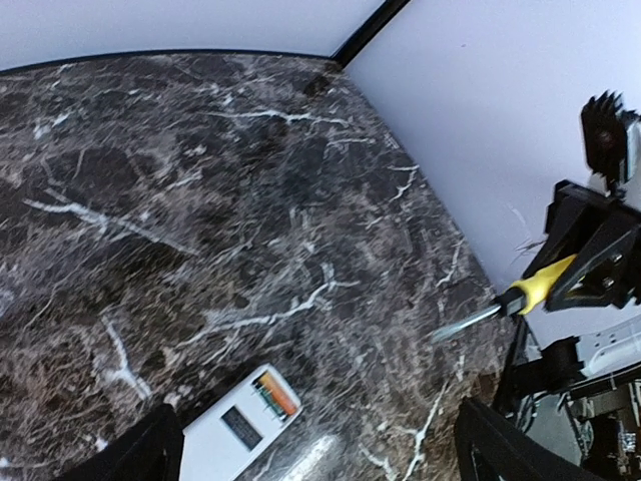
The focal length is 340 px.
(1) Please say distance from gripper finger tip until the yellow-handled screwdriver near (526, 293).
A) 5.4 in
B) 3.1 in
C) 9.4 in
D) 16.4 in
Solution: A
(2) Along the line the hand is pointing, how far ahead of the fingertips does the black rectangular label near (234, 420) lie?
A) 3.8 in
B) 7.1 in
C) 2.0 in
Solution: A
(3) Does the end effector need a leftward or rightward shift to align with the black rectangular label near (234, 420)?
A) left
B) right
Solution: A
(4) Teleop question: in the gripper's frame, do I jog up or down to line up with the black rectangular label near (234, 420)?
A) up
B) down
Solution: B
